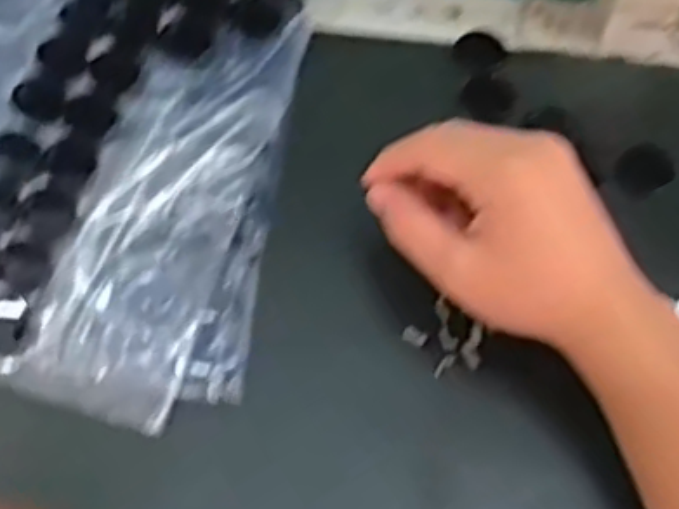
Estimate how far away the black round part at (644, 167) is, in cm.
55.0
